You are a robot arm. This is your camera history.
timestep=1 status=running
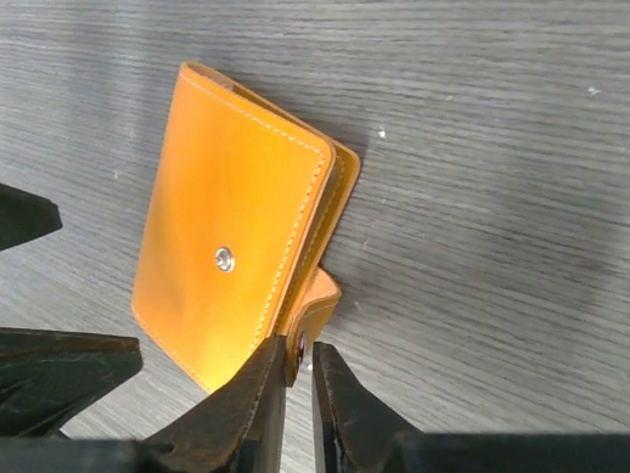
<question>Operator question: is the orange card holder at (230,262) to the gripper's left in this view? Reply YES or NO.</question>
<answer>YES.</answer>
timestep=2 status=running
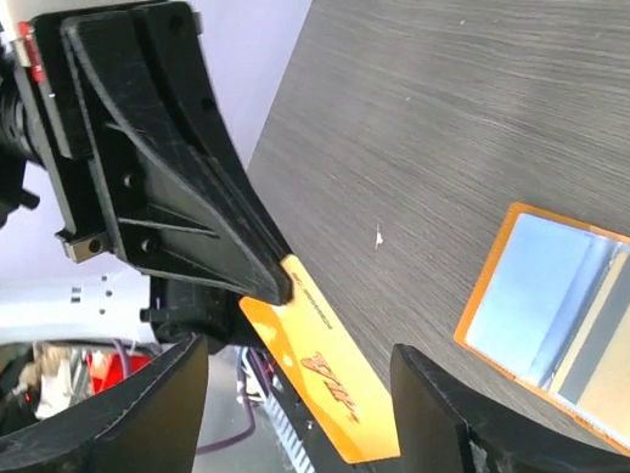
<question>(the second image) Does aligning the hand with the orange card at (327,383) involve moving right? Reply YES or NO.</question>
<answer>YES.</answer>
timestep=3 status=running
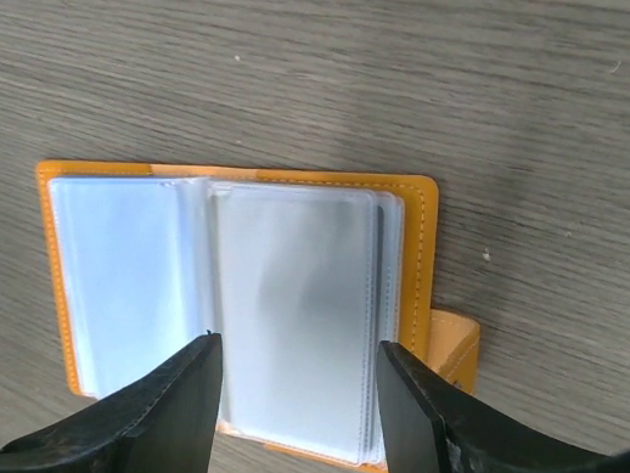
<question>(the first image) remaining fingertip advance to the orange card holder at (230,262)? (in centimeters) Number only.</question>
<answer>3.9</answer>
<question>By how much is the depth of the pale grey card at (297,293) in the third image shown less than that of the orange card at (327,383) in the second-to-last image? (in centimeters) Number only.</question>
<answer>3.2</answer>
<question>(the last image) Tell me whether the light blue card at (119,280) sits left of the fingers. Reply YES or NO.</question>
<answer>YES.</answer>
